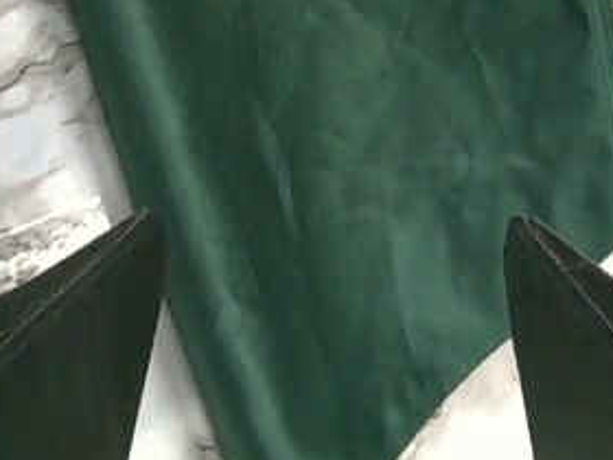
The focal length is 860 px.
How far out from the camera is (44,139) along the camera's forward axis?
8.64 inches

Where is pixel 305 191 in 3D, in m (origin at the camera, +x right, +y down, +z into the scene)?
(0.000, -0.013, 0.272)

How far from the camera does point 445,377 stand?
31.5 cm

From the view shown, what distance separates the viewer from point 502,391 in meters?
0.355

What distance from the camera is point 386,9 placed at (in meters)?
0.280

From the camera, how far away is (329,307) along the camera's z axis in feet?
0.922

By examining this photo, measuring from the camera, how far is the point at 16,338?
0.095 m

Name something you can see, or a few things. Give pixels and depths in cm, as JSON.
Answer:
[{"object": "napkin", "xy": [342, 9], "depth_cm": 26.9}]

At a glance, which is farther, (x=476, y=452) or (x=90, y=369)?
(x=476, y=452)

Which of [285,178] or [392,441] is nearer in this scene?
[285,178]

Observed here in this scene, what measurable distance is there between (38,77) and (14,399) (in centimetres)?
14.1

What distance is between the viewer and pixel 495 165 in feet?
1.069

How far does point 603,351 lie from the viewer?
0.288ft

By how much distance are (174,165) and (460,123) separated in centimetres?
12.1

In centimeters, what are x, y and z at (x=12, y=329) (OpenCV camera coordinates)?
(-3.2, 1.0, 9.7)

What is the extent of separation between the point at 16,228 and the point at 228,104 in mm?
68

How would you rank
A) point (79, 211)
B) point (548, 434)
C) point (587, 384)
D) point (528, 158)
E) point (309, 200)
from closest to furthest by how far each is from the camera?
point (587, 384) → point (548, 434) → point (79, 211) → point (309, 200) → point (528, 158)

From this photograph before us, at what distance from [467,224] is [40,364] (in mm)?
239
